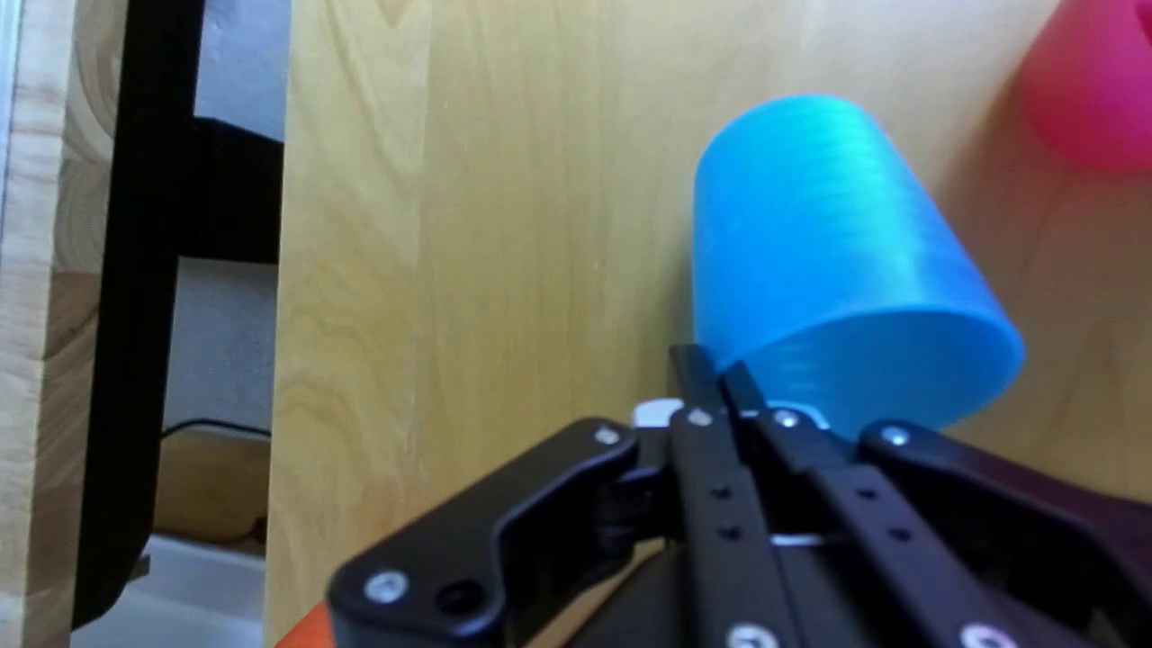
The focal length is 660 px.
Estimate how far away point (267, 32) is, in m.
1.16
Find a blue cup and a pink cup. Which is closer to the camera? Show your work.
Blue cup: pixel (811, 207), depth ≈ 15.3 cm
Pink cup: pixel (1093, 98), depth ≈ 17.3 cm
Depths: 15.3 < 17.3
Closer to the camera: blue cup
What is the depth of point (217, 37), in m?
1.17
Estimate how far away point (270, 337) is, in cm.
119.6
